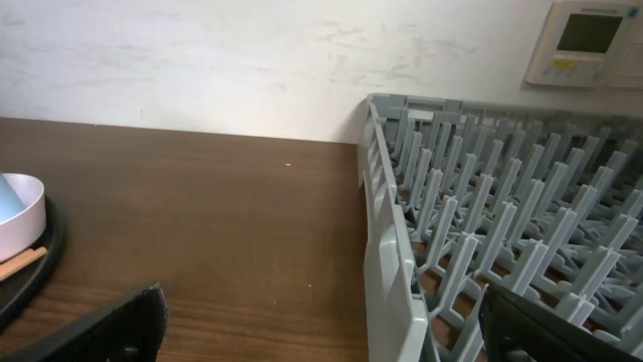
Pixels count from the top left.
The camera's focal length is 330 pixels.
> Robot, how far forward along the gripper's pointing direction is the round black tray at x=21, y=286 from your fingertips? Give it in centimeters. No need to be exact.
15 centimeters
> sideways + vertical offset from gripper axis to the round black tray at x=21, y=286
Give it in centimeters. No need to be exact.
27 centimeters to the left, 14 centimeters down
